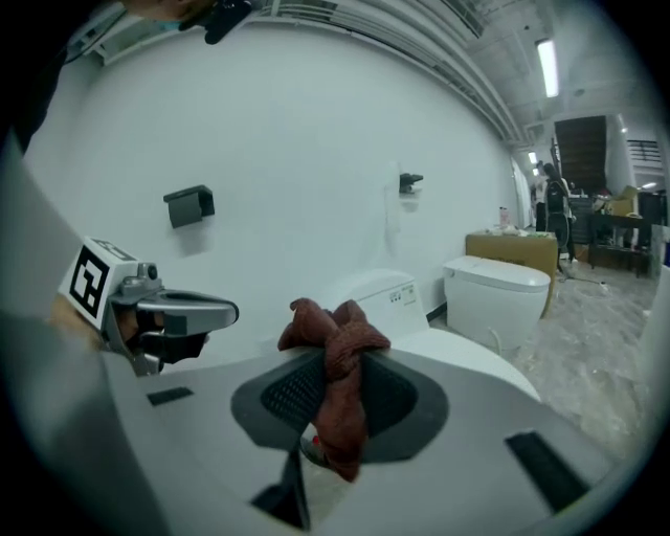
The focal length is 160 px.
Of the toilet at pixel column 461, row 361 and the point at column 436, row 198, which has the smaller depth? Answer in a sentence.
Pretty sure it's the toilet at pixel column 461, row 361.
What's the camera's distance to the point at column 396, row 152? Tell me briefly.
Around 853 mm.
Quick one: depth of the point at column 241, row 320? Answer in a sentence.
It's about 635 mm away.
The point at column 349, row 358 closer than 50 mm to the lens?
no
